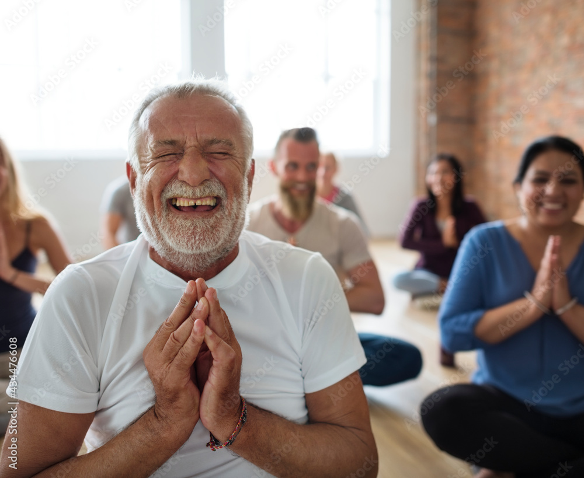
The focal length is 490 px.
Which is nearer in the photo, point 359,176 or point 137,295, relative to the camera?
point 137,295

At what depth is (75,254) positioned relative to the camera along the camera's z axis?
646 cm

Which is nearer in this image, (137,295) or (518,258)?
(137,295)

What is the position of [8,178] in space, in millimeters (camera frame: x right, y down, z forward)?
(-1305, -277, 2277)

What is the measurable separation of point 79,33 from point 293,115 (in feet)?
10.2

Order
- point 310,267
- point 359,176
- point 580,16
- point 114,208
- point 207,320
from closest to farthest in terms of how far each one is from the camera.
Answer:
point 207,320, point 310,267, point 114,208, point 580,16, point 359,176

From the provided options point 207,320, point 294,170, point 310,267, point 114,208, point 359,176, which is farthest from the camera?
point 359,176

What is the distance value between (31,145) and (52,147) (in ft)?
0.82

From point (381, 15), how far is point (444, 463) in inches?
289

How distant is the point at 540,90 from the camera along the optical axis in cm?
650

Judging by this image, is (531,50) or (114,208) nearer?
(114,208)

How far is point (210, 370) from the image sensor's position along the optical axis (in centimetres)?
101

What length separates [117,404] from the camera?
1.09 m

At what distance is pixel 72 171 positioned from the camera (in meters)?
6.52

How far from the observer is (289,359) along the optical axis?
1.19 meters

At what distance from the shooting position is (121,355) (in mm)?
1099

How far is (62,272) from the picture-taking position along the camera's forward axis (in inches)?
44.1

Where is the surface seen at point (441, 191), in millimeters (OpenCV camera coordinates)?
(1262, -400, 4184)

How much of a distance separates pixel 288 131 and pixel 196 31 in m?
4.43

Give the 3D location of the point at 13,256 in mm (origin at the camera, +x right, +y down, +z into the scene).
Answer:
(-1236, 78, 2197)

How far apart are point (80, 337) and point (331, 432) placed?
23.4 inches

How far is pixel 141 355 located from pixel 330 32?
7538mm

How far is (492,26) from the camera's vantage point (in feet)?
23.6
